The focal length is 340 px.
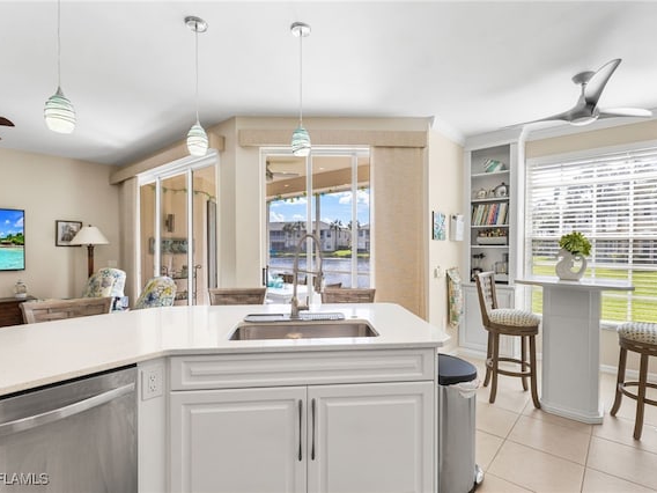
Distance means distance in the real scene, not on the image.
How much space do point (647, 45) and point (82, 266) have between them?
23.3 feet

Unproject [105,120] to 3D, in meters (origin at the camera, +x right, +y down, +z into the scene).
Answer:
(-2.40, -1.36, 3.75)

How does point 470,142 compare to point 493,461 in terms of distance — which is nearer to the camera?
point 493,461

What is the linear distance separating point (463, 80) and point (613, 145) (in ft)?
6.76

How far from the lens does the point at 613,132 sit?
3499 mm

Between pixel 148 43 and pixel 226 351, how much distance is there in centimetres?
214

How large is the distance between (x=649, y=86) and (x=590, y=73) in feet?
2.49

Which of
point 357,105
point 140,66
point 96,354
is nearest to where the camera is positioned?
point 96,354

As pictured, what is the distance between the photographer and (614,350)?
351 cm

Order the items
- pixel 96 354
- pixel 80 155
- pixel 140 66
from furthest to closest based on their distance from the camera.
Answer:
1. pixel 80 155
2. pixel 140 66
3. pixel 96 354

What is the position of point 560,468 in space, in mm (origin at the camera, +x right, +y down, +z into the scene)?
(1407, 1341, 2012)

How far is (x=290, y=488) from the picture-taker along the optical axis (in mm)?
1421

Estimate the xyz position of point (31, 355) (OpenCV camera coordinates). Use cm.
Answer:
(-110, 41, 130)

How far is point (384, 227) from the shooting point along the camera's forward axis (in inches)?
142

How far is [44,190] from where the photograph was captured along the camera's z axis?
515 centimetres

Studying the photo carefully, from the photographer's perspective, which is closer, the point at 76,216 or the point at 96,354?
the point at 96,354

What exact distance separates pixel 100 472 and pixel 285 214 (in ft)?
9.18

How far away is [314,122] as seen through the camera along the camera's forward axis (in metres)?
3.58

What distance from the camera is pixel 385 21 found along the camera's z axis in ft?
6.67

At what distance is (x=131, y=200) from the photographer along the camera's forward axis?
5455 millimetres

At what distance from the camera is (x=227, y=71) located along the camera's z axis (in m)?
2.65

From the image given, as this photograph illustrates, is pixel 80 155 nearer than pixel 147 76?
No

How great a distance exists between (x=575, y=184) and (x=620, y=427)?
8.21 ft
